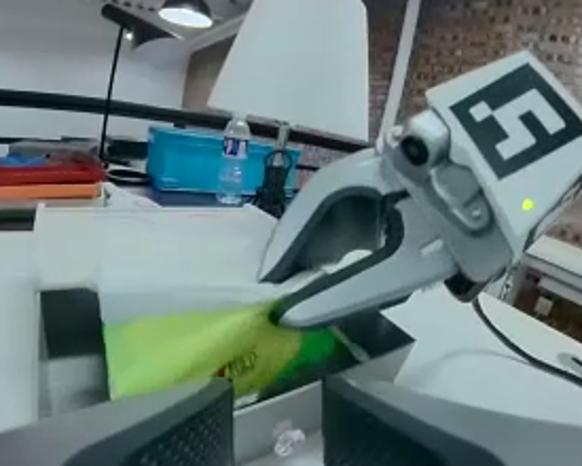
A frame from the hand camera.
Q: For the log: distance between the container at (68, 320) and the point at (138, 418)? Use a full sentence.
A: The real-world distance between the container at (68, 320) and the point at (138, 418) is approximately 0.154 m.
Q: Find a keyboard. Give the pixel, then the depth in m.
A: I can't spot any keyboard.
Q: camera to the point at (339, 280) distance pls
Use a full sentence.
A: The distance from the camera to the point at (339, 280) comes out to 0.170 m.
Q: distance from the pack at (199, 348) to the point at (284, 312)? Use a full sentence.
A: The pack at (199, 348) and the point at (284, 312) are 0.048 m apart.
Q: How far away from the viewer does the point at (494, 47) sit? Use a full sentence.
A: The point at (494, 47) lies at roughly 1.723 m from the camera.
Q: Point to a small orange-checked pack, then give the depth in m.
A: I'd need a view that shows the small orange-checked pack, and this one doesn't.
